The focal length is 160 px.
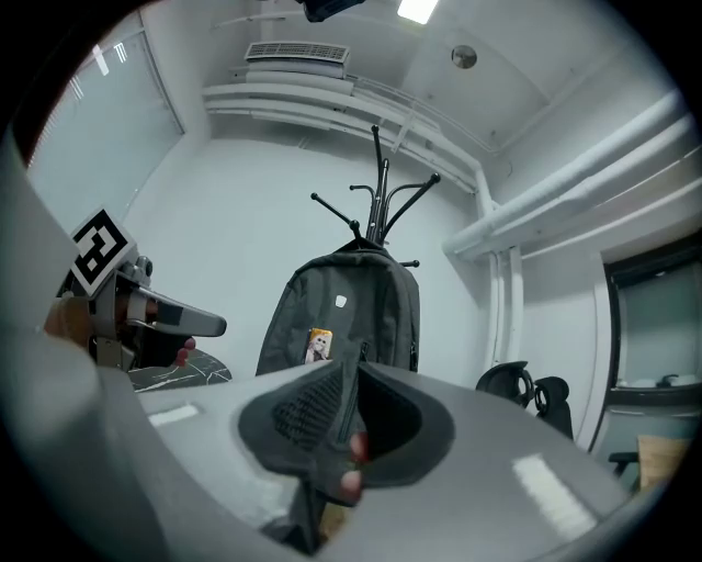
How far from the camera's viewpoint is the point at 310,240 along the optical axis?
117.2 cm

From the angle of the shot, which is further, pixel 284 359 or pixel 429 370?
pixel 429 370

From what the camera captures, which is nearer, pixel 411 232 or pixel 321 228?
pixel 321 228

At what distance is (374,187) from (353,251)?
1344mm

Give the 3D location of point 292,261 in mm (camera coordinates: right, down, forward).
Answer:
(-413, -113, 1112)

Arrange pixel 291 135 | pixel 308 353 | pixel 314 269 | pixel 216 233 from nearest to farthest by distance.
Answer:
pixel 308 353
pixel 314 269
pixel 216 233
pixel 291 135

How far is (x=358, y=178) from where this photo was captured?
1389 millimetres

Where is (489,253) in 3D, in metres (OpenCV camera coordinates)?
(1.241, -0.224, 1.227)

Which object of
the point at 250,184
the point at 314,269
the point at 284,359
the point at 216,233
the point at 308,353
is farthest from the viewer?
the point at 250,184

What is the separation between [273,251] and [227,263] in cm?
34.5

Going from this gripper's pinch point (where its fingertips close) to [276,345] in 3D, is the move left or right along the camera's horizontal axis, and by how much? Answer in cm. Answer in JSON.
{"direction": "left", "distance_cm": 14.9}

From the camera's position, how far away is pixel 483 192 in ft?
3.518

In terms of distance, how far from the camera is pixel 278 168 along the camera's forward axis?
4.046ft

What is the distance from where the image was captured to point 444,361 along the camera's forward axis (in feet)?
3.987

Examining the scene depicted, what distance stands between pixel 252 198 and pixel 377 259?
52.71 inches

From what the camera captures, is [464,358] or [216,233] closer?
[216,233]

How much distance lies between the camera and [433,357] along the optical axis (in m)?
1.200

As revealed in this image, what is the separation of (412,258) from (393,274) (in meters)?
1.191

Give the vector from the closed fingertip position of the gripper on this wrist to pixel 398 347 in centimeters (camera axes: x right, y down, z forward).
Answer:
(6.8, 3.7, 9.3)

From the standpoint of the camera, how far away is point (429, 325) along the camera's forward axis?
4.095ft

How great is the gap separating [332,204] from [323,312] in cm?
117.2

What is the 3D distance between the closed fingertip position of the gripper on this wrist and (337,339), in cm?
18.3

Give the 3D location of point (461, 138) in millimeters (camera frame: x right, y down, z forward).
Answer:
(1149, -1460, 1235)

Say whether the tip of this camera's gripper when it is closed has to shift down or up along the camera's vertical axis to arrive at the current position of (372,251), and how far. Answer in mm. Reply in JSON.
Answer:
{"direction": "up", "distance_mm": 103}

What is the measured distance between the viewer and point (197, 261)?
94.9 cm

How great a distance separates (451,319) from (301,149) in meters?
2.110

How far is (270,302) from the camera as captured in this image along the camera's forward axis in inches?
40.39
